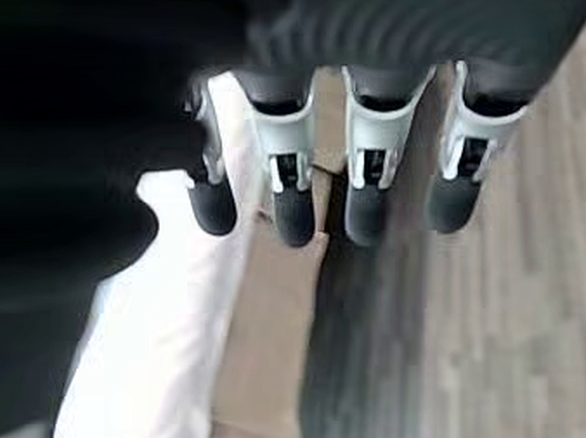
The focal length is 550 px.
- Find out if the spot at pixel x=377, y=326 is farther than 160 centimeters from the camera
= no
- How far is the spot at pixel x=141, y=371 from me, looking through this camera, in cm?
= 78.8
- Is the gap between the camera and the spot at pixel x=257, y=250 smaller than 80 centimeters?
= no
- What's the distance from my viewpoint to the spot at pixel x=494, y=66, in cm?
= 8.0
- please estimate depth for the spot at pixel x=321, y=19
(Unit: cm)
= 6.8
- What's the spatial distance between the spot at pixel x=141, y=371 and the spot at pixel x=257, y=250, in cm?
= 31.0
